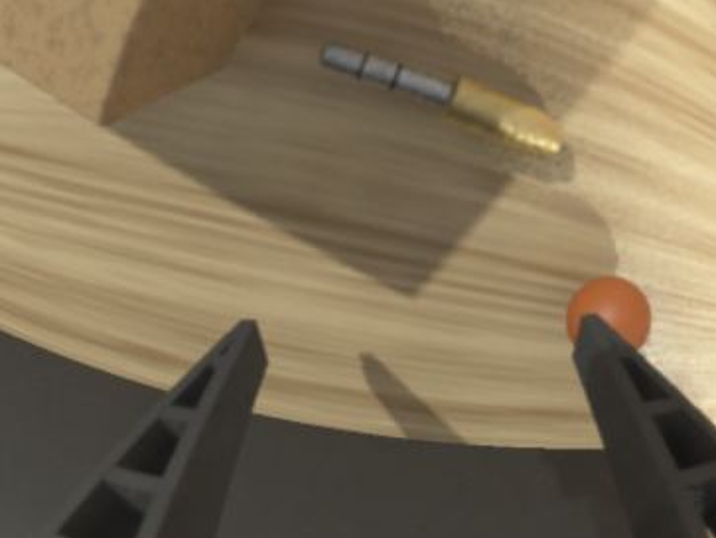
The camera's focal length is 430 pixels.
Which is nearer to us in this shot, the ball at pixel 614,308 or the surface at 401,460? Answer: The ball at pixel 614,308
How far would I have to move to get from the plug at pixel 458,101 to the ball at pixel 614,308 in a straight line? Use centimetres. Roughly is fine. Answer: About 7 centimetres
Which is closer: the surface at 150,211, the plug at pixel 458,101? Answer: The plug at pixel 458,101
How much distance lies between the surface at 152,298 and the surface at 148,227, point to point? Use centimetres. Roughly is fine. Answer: About 3 centimetres
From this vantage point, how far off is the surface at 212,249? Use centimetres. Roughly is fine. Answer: About 12 centimetres
